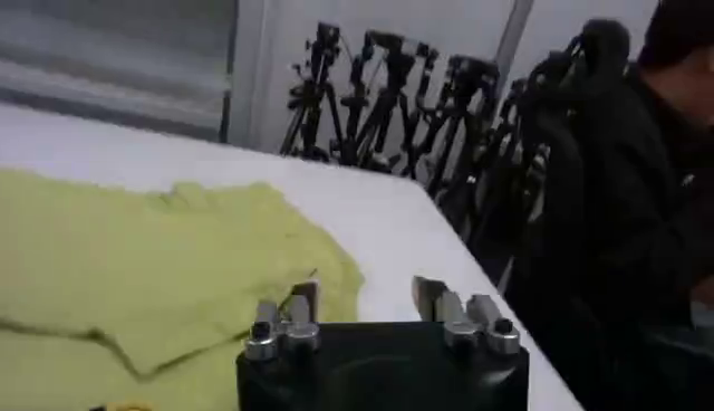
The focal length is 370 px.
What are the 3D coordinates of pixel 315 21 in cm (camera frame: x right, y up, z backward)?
(-19.6, 80.8, -156.1)

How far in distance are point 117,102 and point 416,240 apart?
3.218 feet

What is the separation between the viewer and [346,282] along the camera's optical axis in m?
0.39

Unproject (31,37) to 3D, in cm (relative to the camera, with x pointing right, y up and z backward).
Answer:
(-115.0, 61.0, -127.9)

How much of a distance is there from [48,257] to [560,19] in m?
2.05

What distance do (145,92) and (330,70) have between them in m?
0.77

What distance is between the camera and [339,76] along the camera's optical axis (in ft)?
5.35

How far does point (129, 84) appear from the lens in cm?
119.7

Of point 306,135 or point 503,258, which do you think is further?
point 503,258

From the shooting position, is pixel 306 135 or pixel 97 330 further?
pixel 306 135

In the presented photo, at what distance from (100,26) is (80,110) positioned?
0.31m

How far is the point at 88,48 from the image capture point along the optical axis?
131.2cm

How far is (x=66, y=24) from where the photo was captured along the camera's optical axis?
127.4 cm

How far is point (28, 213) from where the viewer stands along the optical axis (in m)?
0.37

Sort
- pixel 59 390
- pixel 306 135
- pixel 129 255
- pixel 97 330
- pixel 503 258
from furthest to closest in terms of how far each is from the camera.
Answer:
pixel 503 258
pixel 306 135
pixel 129 255
pixel 97 330
pixel 59 390

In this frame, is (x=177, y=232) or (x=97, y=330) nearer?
(x=97, y=330)

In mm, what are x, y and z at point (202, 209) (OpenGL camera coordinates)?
(-197, 4, -457)

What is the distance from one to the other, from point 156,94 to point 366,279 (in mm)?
1089

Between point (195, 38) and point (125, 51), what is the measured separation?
25.8 centimetres

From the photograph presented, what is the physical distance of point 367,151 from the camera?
1349mm

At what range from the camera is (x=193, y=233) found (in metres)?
0.41

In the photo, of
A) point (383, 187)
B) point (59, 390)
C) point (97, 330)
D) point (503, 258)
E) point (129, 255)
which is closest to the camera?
point (59, 390)

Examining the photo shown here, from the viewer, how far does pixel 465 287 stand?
0.45 m
